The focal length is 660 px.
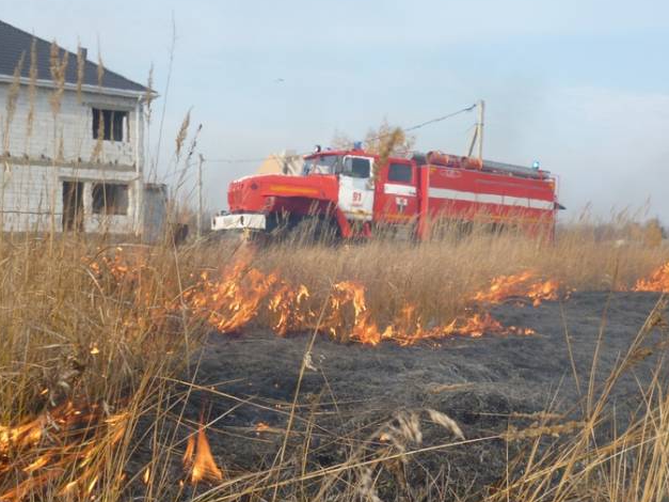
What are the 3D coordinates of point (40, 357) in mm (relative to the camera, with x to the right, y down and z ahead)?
(-1100, 397, 2530)

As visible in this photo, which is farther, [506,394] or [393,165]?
[393,165]

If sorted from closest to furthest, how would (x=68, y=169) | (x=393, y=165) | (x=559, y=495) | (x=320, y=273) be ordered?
(x=559, y=495) < (x=68, y=169) < (x=320, y=273) < (x=393, y=165)

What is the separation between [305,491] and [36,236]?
176 cm

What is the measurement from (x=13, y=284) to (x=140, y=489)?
97cm

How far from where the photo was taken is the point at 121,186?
3.77 metres

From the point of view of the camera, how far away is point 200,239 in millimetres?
3385

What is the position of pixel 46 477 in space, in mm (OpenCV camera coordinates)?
(-894, 706, 2104)

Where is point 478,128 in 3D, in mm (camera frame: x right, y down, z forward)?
(3856, -3267, 17328)

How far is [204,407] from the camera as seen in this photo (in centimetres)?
274

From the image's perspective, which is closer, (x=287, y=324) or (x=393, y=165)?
(x=287, y=324)

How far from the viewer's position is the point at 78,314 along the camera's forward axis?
2711 mm

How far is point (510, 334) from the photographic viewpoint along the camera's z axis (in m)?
5.44

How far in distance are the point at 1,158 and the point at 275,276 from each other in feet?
8.89

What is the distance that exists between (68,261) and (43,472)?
3.36ft

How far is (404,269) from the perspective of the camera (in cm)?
598

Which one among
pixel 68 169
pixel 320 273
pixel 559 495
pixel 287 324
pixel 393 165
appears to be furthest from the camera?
pixel 393 165

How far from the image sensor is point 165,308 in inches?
117

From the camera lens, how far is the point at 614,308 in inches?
294

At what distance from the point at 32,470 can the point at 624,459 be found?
1941 mm

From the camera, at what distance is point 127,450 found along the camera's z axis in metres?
2.32

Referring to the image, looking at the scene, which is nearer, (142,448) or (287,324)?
(142,448)

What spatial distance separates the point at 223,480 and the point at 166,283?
131 centimetres
